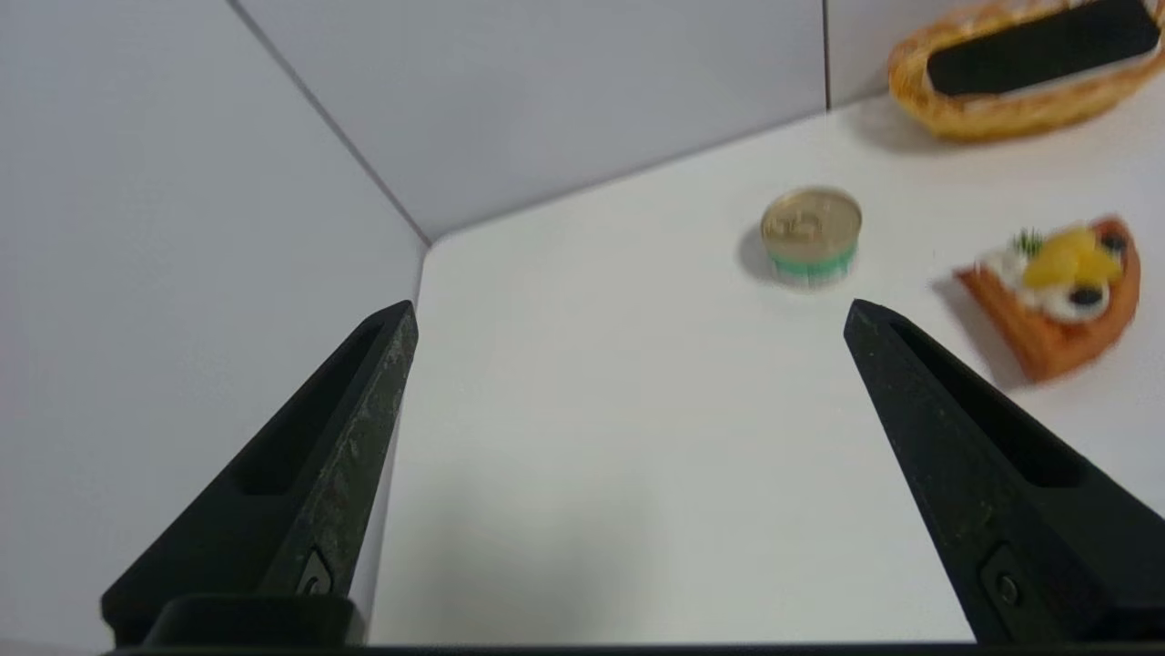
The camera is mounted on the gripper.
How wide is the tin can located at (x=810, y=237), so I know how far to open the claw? 2.6 inches
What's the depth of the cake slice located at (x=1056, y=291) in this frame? 12.1 inches
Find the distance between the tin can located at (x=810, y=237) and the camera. 15.7 inches
